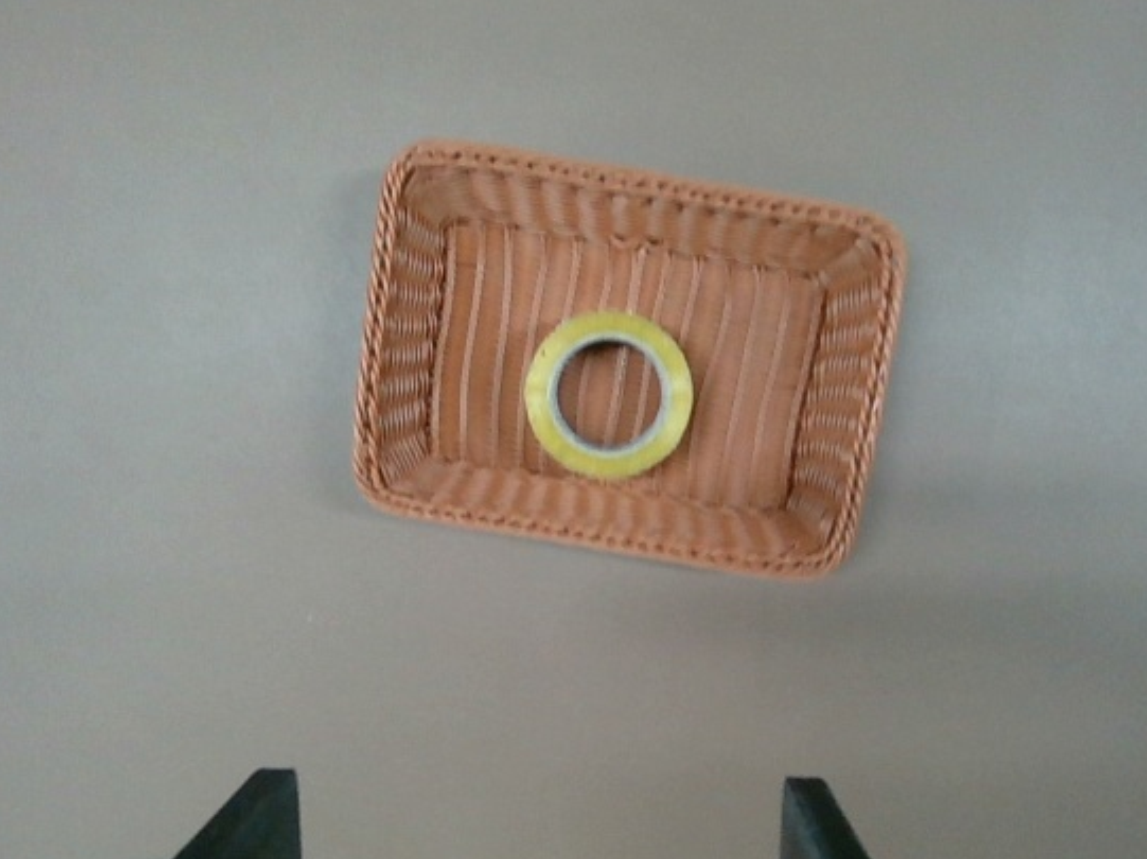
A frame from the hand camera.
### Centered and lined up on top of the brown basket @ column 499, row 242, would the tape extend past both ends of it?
no

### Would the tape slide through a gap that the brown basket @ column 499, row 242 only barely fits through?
yes

